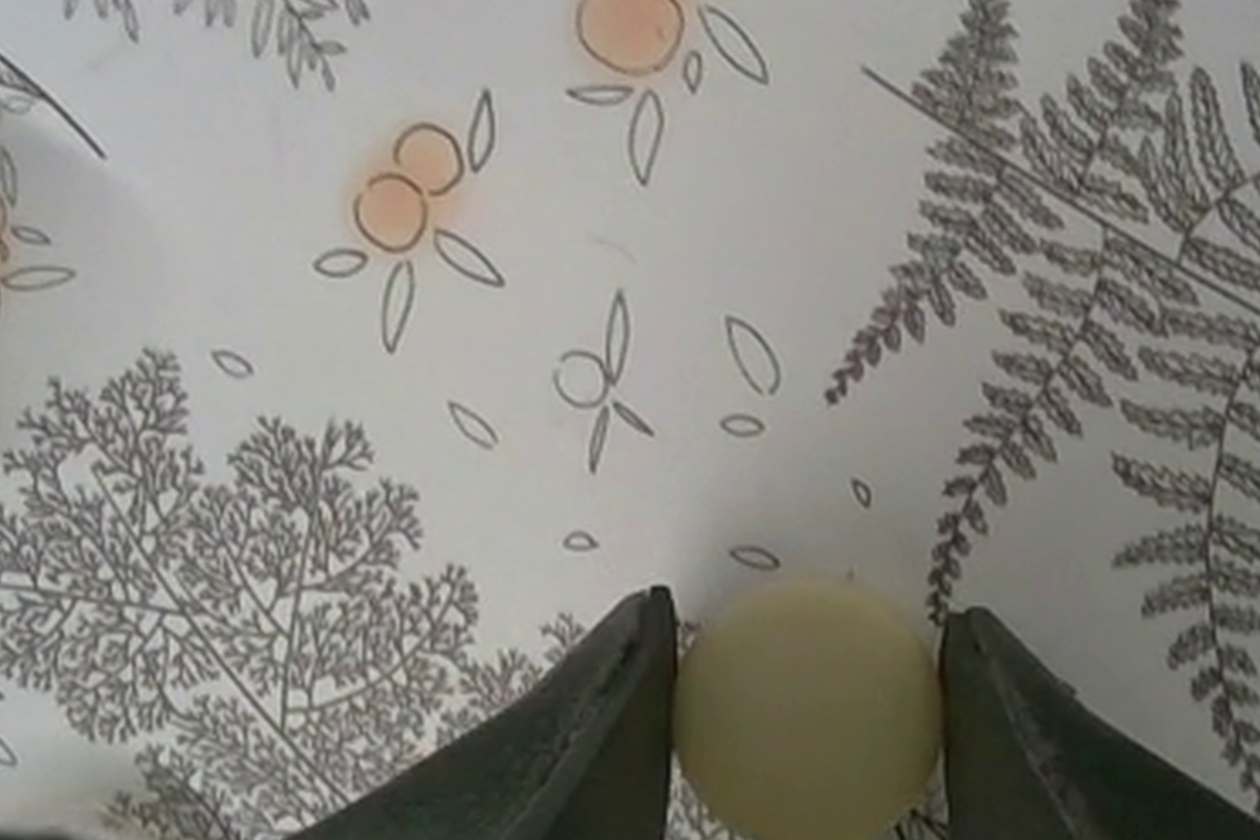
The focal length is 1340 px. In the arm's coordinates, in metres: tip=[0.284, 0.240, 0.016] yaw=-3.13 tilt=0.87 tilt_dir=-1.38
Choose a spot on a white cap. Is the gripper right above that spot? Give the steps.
White cap: at (807, 712)
Where the gripper would land: (807, 630)
Gap right in the image: about 0.002 m
Gap up in the image: about -0.007 m
Image right, in the arm's axes = (cos(yaw), sin(yaw)) = (cos(-3.13), sin(-3.13)) = (-1.000, -0.012)
Image up, in the arm's axes = (-sin(yaw), cos(yaw)) = (0.012, -1.000)
Move = gap right * image right + gap up * image up = 0.002 * (-1.000, -0.012) + (-0.007) * (0.012, -1.000) = (-0.002, 0.007) m
Goal = tip + move = (0.284, 0.240) + (-0.002, 0.007) = (0.282, 0.247) m
Distance to move = sqrt((-0.002)^2 + 0.007^2) = 0.007 m
Lined up (within 0.02 m)? 0.007 < 0.02, so yes
